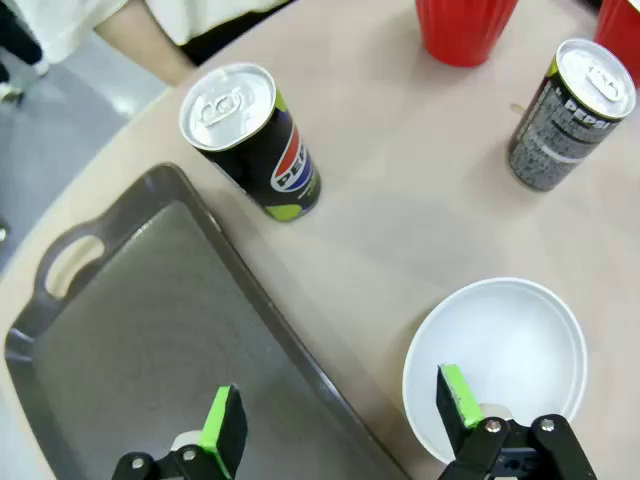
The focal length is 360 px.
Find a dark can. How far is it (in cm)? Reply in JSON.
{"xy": [236, 119], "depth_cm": 15.8}
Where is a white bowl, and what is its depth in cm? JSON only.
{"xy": [514, 339], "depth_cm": 22.5}
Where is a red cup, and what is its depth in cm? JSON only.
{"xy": [461, 30], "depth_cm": 22.2}
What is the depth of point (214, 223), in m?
0.250
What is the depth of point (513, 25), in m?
0.278
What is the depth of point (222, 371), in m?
0.238
